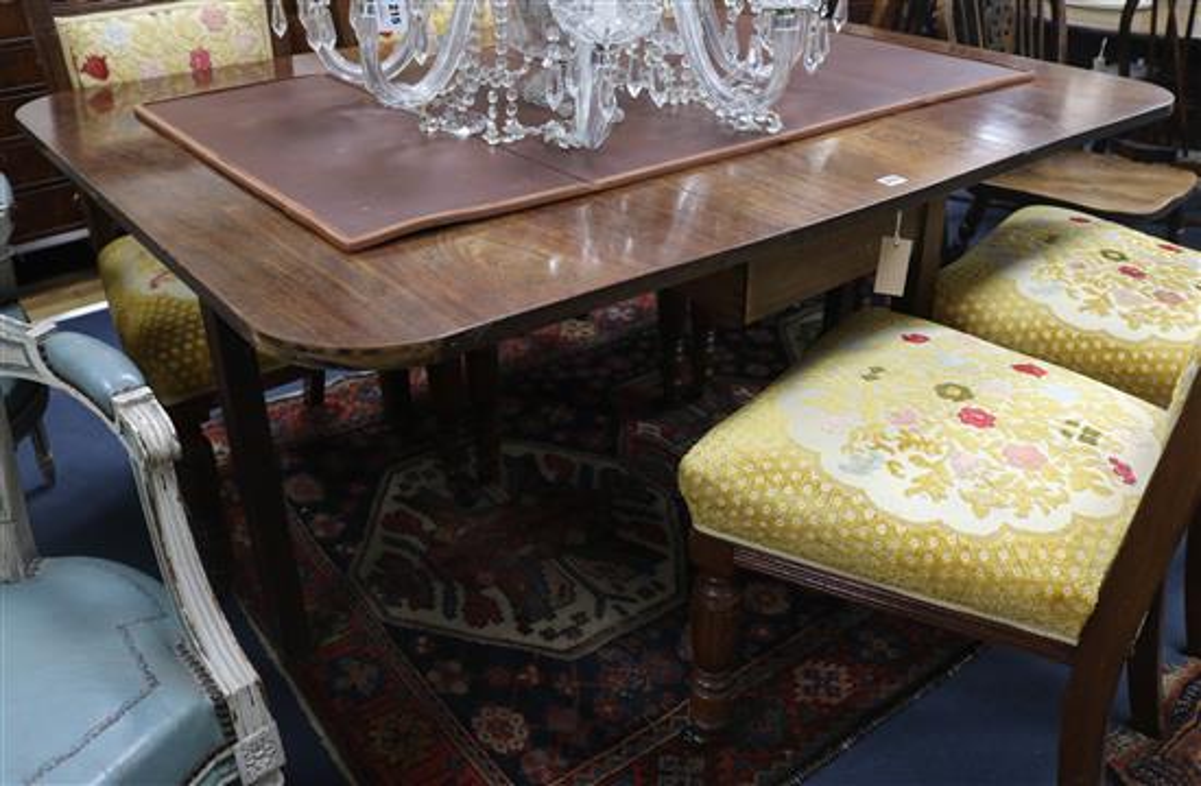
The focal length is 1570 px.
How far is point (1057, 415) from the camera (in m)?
1.902
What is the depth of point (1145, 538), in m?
1.697
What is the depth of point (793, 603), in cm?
235.6
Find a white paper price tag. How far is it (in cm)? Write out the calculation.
Position in the image: (894, 263)
Opposite edges: (887, 293), (900, 215)
Span in pixels = √((900 - 887)² + (293 - 215)²) = 79 px
Physical span ≈ 10.6 cm
Distance = focal length × physical span / span in pixels = 1570 × 10.6 / 79 = 210.7 cm
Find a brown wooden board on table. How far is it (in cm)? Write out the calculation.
Position in the image: (479, 180)
Opposite edges: (145, 121), (1029, 75)
Span in pixels = √((1029 - 145)² + (121 - 75)²) = 885 px
Physical span ≈ 113.1 cm
Distance = focal length × physical span / span in pixels = 1570 × 113.1 / 885 = 200.6 cm
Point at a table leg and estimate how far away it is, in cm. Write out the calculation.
Position in the image: (256, 479)
Opposite edges: (208, 308), (295, 658)
Span in pixels = √((295 - 208)² + (658 - 308)²) = 361 px
Physical span ≈ 46.2 cm
Distance = focal length × physical span / span in pixels = 1570 × 46.2 / 361 = 200.9 cm
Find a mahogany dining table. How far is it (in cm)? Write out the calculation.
Position in the image: (525, 245)
Opposite edges: (193, 289), (1171, 105)
Span in pixels = √((1171 - 193)² + (289 - 105)²) = 995 px
Physical span ≈ 114.6 cm
Distance = focal length × physical span / span in pixels = 1570 × 114.6 / 995 = 180.8 cm
